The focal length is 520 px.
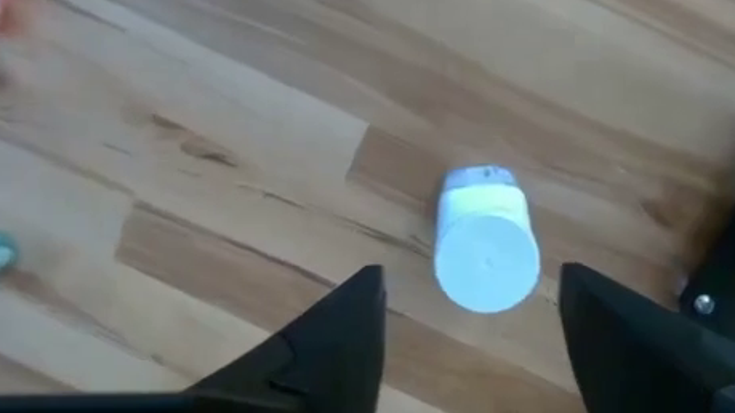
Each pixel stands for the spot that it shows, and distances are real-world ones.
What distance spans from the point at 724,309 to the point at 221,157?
26.6 cm

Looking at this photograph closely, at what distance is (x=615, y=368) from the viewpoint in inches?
3.03

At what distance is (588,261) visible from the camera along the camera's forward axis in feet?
0.872

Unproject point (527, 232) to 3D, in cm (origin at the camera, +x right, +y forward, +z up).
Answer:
(5.9, 18.4, -1.0)

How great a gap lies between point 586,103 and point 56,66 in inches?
10.98

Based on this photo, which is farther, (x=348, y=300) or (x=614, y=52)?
(x=614, y=52)

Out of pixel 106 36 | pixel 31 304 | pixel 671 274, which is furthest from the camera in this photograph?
pixel 31 304

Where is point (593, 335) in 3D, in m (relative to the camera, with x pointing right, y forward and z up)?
(0.038, 0.084, -0.022)

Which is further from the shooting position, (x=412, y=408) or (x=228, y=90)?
(x=412, y=408)

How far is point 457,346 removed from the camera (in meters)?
0.288

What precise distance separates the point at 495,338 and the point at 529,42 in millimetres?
159

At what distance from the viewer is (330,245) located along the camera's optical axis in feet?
0.949

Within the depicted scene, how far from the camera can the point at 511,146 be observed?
261mm

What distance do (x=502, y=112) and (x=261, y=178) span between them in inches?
5.20

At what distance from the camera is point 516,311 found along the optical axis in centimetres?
27.8

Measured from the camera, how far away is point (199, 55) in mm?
280

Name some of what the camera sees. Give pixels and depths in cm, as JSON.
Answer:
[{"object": "white bottle", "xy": [482, 240], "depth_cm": 18.7}]

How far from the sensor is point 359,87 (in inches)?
10.58
